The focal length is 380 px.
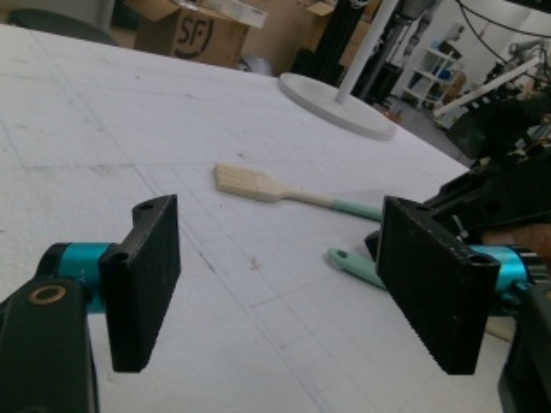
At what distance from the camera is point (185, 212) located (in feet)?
0.727

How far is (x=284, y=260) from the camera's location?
0.736ft

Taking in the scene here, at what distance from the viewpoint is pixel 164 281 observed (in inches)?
3.40

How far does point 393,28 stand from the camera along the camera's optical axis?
10.286ft

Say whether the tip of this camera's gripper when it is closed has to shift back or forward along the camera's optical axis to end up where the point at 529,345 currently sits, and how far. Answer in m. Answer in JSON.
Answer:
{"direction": "back", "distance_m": 0.052}

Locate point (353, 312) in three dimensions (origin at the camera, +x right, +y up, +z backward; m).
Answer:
(0.043, -0.059, -0.212)

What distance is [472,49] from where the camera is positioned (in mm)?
3902

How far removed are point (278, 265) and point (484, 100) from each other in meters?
0.174

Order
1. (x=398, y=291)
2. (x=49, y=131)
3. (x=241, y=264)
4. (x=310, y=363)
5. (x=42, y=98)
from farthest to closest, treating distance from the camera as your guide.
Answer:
(x=42, y=98)
(x=49, y=131)
(x=241, y=264)
(x=310, y=363)
(x=398, y=291)

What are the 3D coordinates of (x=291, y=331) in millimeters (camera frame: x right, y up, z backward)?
(8, -60, -180)

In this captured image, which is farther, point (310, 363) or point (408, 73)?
point (408, 73)

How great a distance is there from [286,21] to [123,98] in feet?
9.462

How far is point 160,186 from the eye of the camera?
232mm

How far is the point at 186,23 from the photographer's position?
1.719 meters

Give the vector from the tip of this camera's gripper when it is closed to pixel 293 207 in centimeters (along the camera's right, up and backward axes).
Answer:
(1.3, 0.7, -17.0)

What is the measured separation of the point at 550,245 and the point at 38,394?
0.267 meters

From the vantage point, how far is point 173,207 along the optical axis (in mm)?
98

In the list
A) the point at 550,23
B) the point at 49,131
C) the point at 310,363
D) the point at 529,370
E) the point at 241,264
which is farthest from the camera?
the point at 550,23

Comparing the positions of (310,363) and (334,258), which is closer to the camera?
(310,363)

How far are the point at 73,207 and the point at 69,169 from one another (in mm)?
36

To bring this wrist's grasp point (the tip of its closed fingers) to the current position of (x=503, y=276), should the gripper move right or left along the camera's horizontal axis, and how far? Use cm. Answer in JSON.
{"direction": "right", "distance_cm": 4.4}

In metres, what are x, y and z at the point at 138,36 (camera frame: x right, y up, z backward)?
(-0.696, 0.862, -1.838)

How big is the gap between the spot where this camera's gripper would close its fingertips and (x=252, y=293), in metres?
0.085

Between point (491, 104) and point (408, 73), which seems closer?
point (491, 104)

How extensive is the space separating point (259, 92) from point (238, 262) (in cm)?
36.6

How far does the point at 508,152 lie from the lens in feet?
0.840

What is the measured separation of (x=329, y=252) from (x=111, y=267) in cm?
19.2
